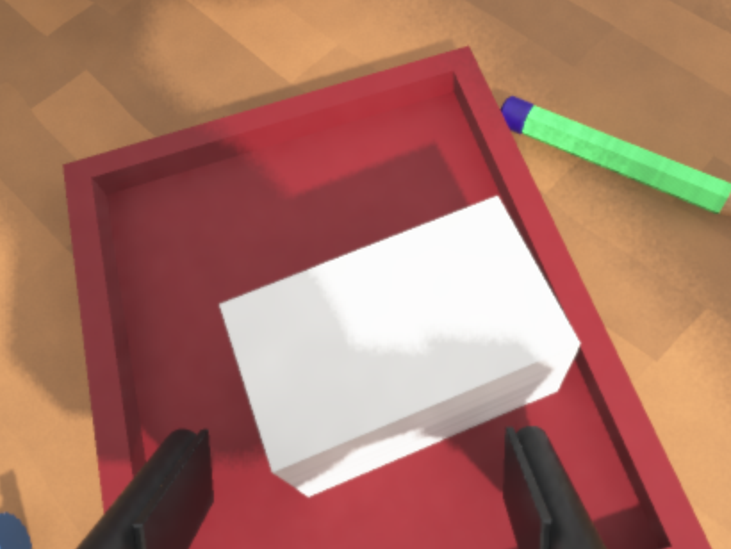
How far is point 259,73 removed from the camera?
0.230 m

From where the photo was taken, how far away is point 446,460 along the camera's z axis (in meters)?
0.160

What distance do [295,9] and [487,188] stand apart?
0.340 feet

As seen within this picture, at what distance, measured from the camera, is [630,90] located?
20.8 centimetres

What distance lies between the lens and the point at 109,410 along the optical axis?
0.168 meters

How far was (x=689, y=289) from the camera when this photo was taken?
17.5cm

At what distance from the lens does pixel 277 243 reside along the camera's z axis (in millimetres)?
195

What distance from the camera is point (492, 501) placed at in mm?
154

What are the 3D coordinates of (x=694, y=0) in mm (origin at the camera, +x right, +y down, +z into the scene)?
(113, -94, 221)

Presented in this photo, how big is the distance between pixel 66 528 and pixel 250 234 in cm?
9.2

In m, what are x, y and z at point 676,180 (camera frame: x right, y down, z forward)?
(0.089, -0.027, 0.181)

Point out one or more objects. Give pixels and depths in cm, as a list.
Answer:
- pencil (633,163): 18.6 cm
- block (398,346): 13.9 cm
- tray (382,524): 15.5 cm

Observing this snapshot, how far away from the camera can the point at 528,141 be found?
8.02 inches

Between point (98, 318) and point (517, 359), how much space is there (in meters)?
0.114
